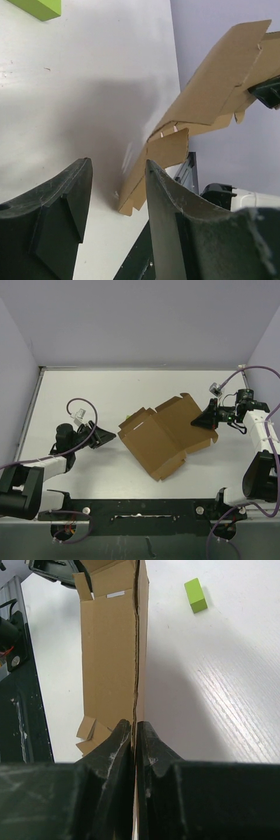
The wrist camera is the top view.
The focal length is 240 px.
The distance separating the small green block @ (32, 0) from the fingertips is 0.170m.
